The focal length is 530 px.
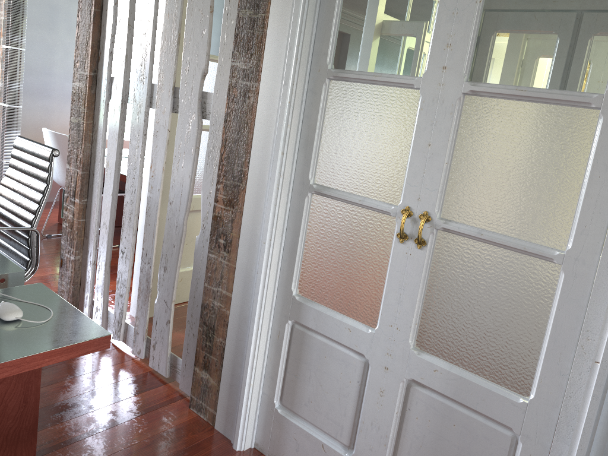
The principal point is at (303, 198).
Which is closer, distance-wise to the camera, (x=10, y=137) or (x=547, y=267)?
(x=547, y=267)

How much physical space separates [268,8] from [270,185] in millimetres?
658

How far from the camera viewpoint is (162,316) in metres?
2.54

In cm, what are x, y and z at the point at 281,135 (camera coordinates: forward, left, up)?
(190, 8, 23)

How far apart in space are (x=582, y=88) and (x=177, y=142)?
1.67m

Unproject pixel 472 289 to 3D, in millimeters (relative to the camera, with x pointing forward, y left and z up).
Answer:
(1555, -500, -269)

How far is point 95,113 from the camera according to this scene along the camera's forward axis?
285 centimetres

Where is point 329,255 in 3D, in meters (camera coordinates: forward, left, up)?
(1.89, -0.09, -0.21)

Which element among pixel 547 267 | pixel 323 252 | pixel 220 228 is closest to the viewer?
pixel 547 267

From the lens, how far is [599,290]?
1316 millimetres

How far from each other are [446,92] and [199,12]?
4.03ft

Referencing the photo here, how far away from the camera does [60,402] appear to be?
226cm

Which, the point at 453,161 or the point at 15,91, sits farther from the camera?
the point at 15,91

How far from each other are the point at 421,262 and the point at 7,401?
135 cm

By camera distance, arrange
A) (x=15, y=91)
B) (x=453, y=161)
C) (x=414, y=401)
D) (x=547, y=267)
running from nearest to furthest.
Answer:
(x=547, y=267), (x=453, y=161), (x=414, y=401), (x=15, y=91)

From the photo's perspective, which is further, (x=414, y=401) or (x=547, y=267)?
(x=414, y=401)

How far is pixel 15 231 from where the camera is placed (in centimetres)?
255

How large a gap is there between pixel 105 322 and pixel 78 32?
159 cm

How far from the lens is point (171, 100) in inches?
95.5

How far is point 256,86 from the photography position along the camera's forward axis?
2.01 m

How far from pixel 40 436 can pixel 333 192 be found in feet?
4.86

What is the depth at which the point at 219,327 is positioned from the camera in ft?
7.23

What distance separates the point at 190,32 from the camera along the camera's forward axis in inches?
91.1
